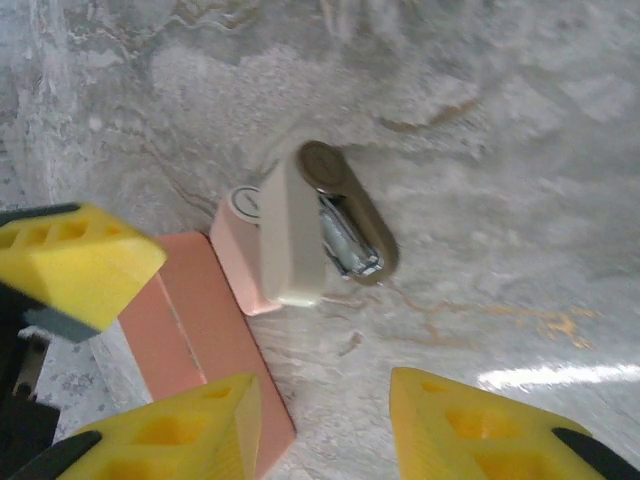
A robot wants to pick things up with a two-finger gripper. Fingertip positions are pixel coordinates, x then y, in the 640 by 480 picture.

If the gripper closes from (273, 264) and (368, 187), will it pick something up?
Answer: Yes

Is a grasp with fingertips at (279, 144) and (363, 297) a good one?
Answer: Yes

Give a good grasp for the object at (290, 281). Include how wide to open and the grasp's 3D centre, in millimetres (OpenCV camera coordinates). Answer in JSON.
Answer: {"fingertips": [[264, 135], [365, 319]], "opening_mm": 88, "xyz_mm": [-3, -7, 160]}

